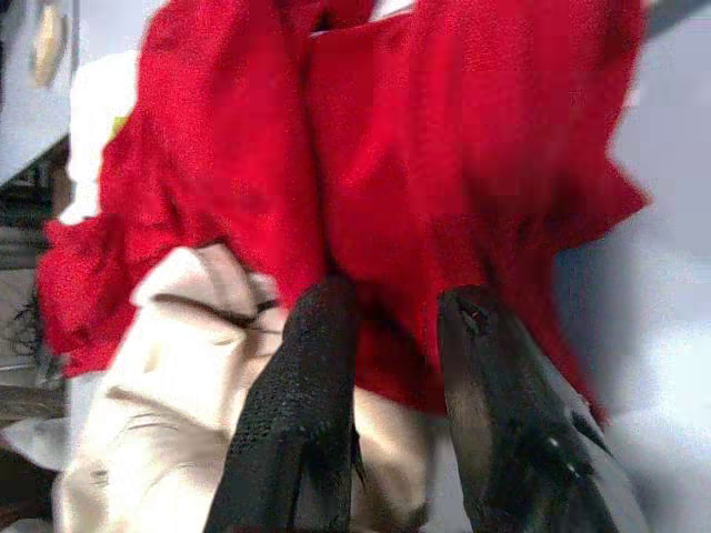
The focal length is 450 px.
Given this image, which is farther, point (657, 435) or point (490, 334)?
point (657, 435)

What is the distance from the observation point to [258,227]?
5.17 inches

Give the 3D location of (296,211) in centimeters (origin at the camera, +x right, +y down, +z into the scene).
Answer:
(-1.6, -1.5, 12.1)

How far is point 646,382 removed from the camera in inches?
4.64

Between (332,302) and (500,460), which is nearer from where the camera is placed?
(500,460)

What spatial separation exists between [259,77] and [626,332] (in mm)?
122

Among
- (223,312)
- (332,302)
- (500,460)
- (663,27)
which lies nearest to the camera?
(500,460)

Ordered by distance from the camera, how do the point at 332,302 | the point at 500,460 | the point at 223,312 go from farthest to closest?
the point at 223,312
the point at 332,302
the point at 500,460

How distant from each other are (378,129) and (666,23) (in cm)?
7.6

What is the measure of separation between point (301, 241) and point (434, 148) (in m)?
0.043

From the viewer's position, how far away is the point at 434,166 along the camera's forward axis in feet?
0.320

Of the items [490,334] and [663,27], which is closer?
[490,334]

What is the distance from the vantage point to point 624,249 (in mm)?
120

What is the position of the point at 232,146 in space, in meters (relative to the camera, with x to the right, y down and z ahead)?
(-0.035, -0.034, 0.125)

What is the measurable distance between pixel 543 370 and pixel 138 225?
270 millimetres

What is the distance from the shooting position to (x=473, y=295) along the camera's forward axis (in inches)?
3.37

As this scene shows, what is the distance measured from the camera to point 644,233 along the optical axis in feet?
0.384

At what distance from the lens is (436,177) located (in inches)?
3.86

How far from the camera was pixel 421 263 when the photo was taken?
0.114 m

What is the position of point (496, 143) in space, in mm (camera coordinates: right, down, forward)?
(29, -26, 94)

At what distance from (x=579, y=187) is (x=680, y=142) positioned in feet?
0.090

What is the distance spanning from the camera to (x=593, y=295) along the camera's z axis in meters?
0.125

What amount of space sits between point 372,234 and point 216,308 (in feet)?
0.357
